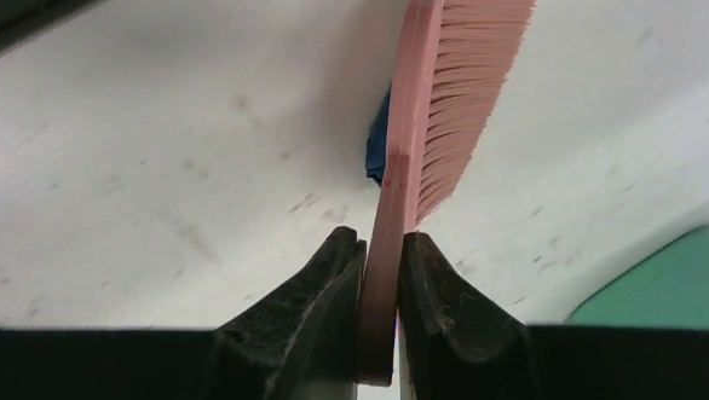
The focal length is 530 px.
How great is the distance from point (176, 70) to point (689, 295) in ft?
1.38

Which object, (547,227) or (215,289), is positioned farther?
(547,227)

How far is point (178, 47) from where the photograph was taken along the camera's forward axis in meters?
0.19

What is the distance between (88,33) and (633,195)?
0.35 metres

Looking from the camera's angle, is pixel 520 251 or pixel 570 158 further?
pixel 520 251

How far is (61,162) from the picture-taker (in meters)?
0.21

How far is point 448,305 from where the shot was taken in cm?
8.7

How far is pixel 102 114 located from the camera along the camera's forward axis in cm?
19.8

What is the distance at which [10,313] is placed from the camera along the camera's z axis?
253 millimetres

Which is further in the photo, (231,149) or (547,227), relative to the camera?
(547,227)

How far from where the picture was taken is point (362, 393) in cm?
44.0

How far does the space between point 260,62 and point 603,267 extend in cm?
35.3

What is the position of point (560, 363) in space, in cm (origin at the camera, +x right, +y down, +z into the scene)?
(1.2, 1.0, 3.1)

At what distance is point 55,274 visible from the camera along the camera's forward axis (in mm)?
245

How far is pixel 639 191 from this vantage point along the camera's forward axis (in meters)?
0.37

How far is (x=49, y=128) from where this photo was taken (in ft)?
0.64

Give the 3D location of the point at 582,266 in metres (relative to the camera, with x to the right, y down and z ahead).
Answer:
(0.186, 0.054, 0.419)

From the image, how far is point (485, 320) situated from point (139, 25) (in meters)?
0.16

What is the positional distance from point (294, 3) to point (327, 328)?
0.476ft

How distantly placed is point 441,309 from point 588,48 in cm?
22.0

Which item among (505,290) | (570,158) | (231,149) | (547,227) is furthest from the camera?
(505,290)

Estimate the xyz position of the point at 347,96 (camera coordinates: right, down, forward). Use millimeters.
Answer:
(-2, -45, 227)

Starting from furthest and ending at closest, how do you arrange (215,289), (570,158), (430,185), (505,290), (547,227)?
(505,290)
(547,227)
(570,158)
(215,289)
(430,185)
